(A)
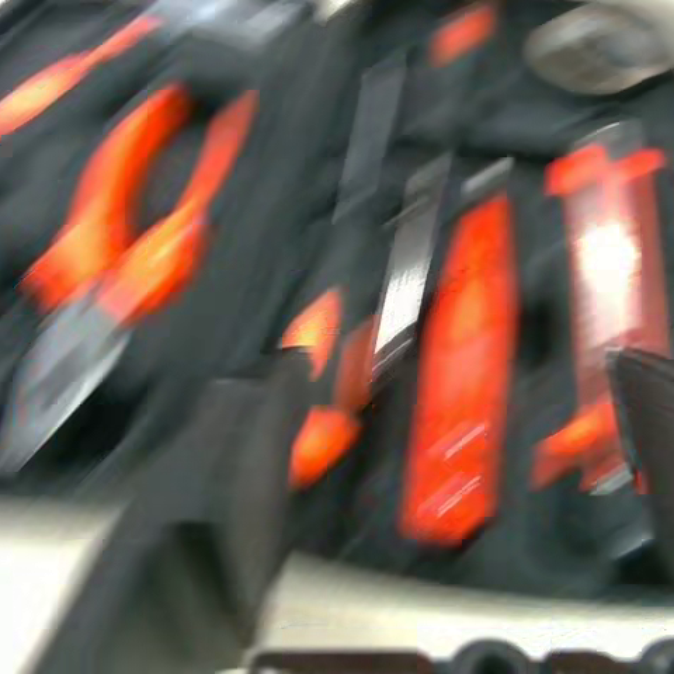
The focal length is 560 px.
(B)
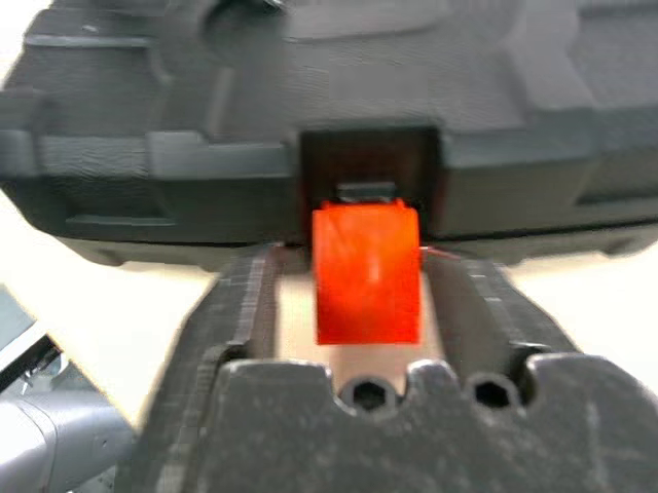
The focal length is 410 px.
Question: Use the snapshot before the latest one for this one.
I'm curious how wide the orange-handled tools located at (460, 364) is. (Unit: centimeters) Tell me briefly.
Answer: It's about 2.5 cm across.

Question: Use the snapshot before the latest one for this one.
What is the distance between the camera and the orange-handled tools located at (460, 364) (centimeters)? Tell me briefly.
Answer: Its depth is about 15.2 cm.

